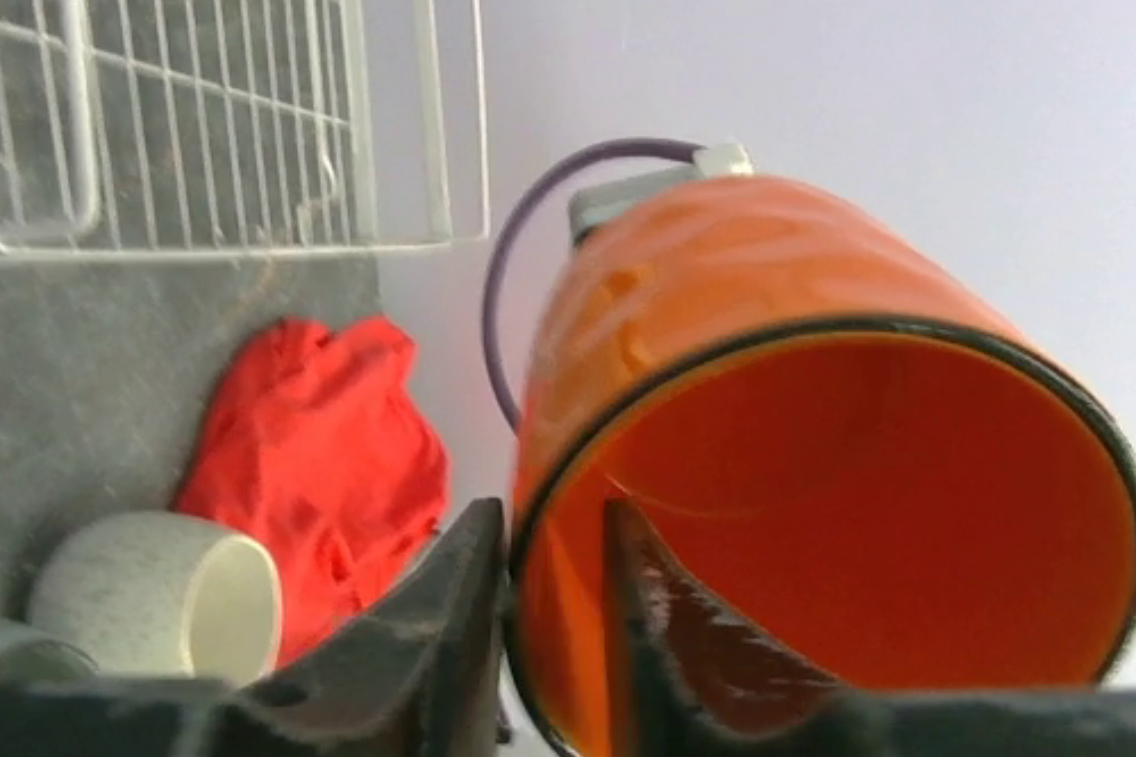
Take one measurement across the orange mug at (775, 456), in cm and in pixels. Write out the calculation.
True span ≈ 7.6 cm
Endpoints: (513, 511), (1087, 392)
Apparent span = sqrt((1087 - 513)^2 + (511 - 392)^2) = 586 px
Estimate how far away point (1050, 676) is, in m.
0.137
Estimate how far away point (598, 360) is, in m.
0.120
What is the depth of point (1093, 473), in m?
0.125
